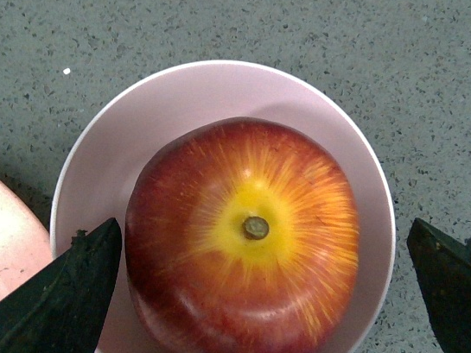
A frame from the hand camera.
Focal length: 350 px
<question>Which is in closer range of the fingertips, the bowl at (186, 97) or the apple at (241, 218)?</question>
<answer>the apple</answer>
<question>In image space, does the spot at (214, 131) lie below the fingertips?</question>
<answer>no</answer>
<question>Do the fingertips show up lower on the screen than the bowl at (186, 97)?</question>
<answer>yes</answer>
